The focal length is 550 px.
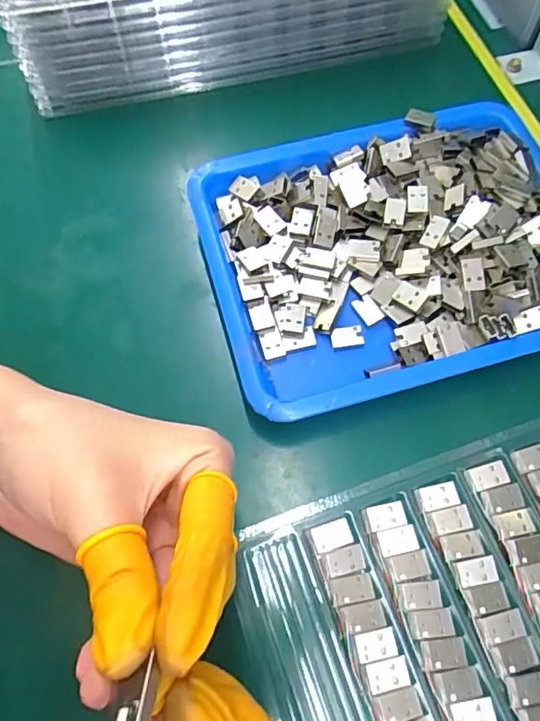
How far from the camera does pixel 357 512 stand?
0.27 metres

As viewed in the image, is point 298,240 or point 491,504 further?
point 298,240

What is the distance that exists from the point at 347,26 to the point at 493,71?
11.1 cm

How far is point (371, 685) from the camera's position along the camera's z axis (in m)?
0.23

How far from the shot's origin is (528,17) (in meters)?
0.40

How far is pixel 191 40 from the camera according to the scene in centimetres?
37.4

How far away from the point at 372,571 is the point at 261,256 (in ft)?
0.58

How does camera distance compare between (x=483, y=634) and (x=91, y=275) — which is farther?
(x=91, y=275)

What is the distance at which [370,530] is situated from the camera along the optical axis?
0.856 ft

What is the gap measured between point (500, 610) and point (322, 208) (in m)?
0.23

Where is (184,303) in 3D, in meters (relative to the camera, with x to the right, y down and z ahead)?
(-0.050, -0.034, 0.330)

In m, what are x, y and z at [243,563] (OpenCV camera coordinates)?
(-0.012, 0.094, 0.255)

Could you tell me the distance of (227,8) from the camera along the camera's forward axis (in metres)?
0.36

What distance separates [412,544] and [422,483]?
0.03m

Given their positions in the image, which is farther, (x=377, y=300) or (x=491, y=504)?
(x=377, y=300)

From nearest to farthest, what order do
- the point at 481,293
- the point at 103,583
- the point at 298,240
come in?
the point at 103,583
the point at 481,293
the point at 298,240

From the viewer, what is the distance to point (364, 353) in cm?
30.3

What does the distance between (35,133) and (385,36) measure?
262mm

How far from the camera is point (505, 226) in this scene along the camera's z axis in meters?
0.30

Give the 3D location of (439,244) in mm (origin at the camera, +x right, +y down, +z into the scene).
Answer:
(96, -65, 307)

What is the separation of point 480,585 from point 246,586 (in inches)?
4.24

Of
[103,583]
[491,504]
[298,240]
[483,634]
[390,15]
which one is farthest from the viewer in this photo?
[390,15]

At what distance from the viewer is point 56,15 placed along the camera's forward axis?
352 millimetres
